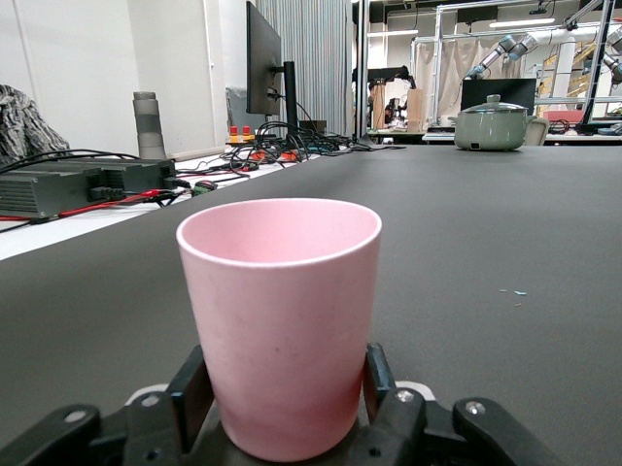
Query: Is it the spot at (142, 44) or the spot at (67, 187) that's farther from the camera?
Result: The spot at (142, 44).
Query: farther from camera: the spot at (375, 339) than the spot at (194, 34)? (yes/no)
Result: No.
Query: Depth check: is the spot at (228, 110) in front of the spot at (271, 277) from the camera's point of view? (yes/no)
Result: No.
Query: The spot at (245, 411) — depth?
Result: 0.125 m.
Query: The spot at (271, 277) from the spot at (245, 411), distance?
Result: 0.055 m.
